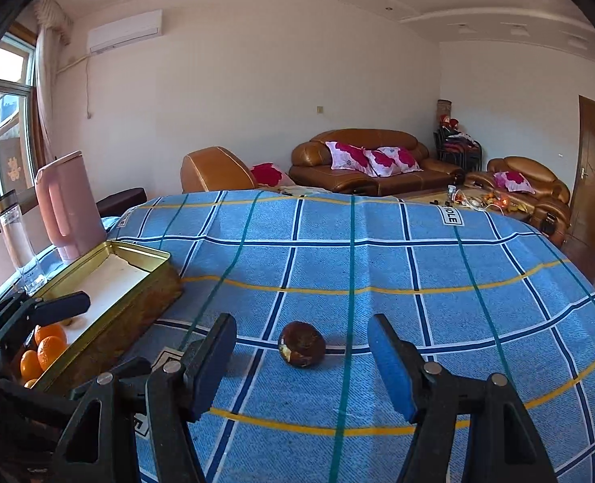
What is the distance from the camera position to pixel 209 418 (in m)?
0.142

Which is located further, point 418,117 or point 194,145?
point 418,117

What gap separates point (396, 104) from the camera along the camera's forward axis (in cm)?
299.5

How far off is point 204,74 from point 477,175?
10.949ft

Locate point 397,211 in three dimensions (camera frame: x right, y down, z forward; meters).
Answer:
(0.146, -0.046, 0.340)

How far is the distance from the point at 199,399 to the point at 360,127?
11.006 feet

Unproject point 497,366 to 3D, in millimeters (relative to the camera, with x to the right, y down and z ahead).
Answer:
(183, 111, 147)

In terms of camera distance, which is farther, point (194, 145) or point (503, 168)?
point (503, 168)

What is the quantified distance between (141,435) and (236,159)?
142.1 cm

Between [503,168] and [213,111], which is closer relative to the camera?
[213,111]

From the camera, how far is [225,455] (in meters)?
0.116

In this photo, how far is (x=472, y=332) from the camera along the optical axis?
0.187 metres

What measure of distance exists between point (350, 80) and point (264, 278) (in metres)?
3.183

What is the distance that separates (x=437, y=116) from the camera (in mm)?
3432

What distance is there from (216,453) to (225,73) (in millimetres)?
2746

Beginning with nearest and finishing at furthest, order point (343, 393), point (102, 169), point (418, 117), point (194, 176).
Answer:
point (343, 393), point (194, 176), point (102, 169), point (418, 117)

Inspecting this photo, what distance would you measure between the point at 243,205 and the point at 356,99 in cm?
305.3

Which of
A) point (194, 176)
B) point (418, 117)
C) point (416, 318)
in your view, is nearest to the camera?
point (416, 318)

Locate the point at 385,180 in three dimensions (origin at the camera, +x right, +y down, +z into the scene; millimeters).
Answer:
(847, -602, 2246)

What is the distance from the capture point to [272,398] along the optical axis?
0.532 ft

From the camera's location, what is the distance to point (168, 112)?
6.381ft

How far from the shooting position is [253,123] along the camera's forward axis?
2.384 metres

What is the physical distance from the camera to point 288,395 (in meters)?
0.165
